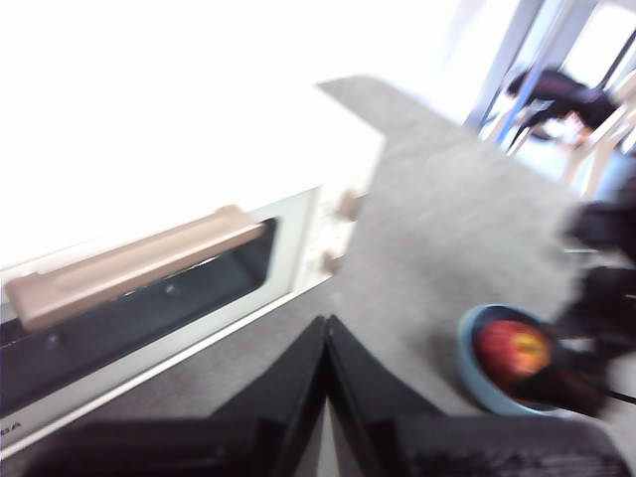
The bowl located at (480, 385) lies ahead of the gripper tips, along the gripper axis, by 242 millimetres.
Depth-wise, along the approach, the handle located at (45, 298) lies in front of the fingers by 78 millimetres.
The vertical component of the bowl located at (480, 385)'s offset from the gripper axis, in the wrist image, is 210 millimetres down.
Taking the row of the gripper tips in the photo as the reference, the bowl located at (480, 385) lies below it.
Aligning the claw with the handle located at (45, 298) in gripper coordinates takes 134 millimetres left and 31 millimetres down.
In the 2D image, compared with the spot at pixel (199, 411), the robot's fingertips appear higher.
